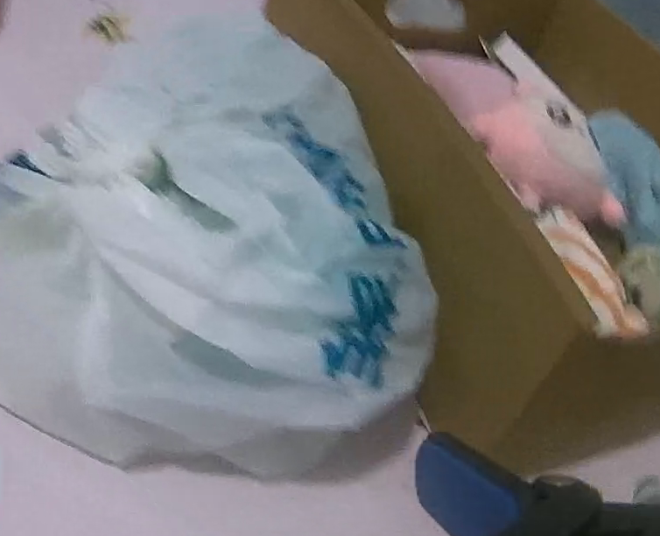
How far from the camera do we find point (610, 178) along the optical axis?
461 mm

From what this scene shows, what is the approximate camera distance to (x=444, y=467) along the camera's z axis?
0.129 m

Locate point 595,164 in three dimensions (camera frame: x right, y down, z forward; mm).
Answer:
(178, -68, 403)

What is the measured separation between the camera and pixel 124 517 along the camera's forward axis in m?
0.241

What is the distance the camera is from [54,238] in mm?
238

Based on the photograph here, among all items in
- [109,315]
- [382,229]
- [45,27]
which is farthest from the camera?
[45,27]

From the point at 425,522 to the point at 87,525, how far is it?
0.481ft

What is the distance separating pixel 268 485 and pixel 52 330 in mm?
112

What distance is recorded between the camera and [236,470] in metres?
0.269

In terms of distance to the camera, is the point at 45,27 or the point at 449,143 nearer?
the point at 449,143

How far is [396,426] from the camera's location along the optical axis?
0.996 ft

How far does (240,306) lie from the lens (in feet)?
0.731

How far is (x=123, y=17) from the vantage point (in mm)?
544

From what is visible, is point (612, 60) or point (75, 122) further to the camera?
point (612, 60)

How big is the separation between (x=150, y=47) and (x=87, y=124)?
0.190 feet

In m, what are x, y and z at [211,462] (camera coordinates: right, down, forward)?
(-0.049, 0.084, 0.268)

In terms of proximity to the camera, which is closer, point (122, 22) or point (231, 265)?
point (231, 265)

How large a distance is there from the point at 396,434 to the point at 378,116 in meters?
0.158

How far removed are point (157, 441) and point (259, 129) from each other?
5.41 inches

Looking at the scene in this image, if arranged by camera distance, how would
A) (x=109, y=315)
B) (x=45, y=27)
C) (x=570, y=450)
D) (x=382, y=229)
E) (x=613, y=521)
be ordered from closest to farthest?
(x=613, y=521)
(x=109, y=315)
(x=382, y=229)
(x=570, y=450)
(x=45, y=27)

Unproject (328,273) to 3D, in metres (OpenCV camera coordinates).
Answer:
(0.000, 0.002, 0.239)

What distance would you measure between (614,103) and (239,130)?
38.9 centimetres

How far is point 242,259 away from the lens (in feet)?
0.757
